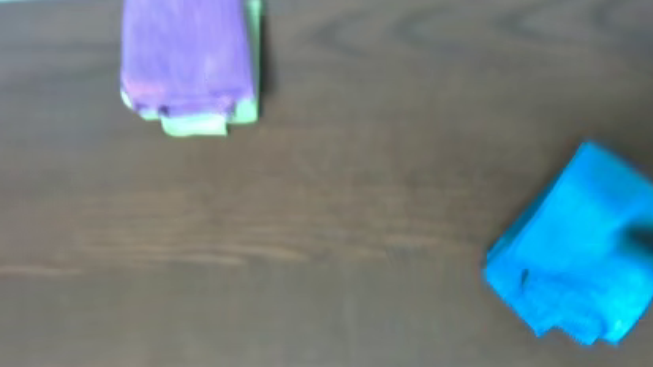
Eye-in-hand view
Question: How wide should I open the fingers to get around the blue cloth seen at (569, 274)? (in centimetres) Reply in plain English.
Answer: The estimated width of the blue cloth seen at (569, 274) is 15.5 cm.

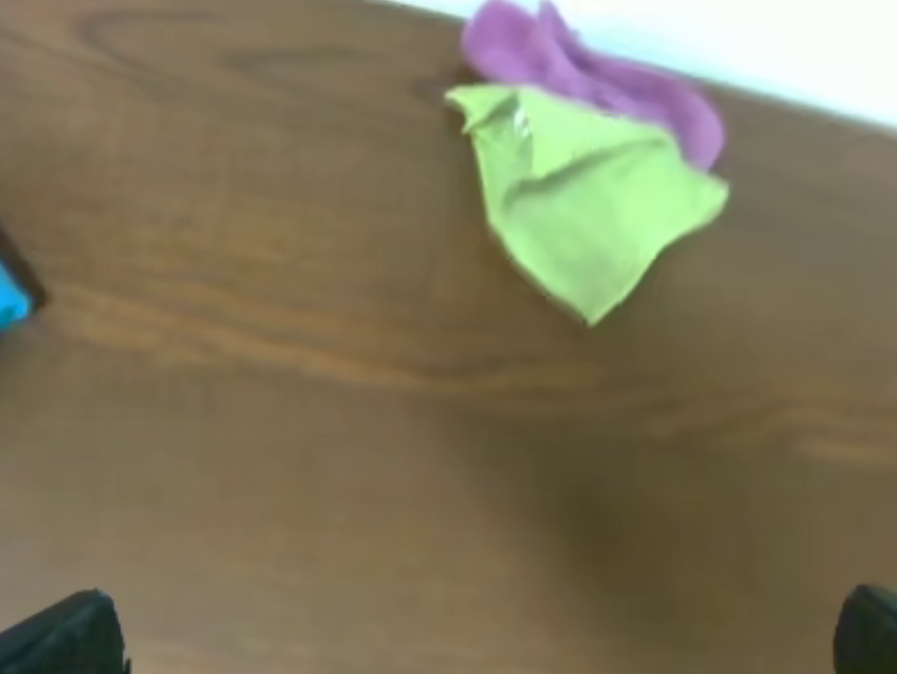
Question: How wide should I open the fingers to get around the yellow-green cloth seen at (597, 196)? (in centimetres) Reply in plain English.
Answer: The estimated width of the yellow-green cloth seen at (597, 196) is 10.9 cm.

